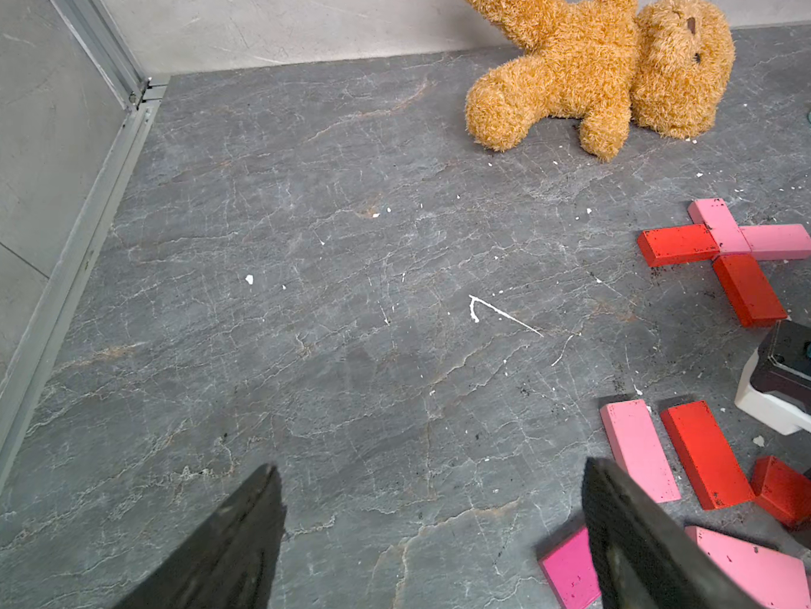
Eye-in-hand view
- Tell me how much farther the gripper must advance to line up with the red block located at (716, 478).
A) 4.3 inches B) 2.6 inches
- A) 4.3 inches
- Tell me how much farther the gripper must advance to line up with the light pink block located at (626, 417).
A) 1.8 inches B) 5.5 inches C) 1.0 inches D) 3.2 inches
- B) 5.5 inches
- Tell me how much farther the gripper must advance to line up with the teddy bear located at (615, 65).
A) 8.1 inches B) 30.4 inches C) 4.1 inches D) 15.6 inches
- D) 15.6 inches
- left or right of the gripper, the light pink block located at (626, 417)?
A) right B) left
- A) right
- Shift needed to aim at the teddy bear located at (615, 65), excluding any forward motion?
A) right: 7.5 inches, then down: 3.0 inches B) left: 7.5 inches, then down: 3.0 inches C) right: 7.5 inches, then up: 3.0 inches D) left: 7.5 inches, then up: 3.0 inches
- C) right: 7.5 inches, then up: 3.0 inches
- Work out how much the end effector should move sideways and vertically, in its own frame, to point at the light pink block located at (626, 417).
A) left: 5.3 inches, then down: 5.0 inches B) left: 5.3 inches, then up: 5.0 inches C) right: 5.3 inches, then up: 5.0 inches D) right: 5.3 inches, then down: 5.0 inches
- D) right: 5.3 inches, then down: 5.0 inches
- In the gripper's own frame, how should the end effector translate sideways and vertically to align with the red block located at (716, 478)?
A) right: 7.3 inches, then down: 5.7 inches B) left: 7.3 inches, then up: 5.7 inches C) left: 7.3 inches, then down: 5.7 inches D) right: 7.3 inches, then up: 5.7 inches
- A) right: 7.3 inches, then down: 5.7 inches
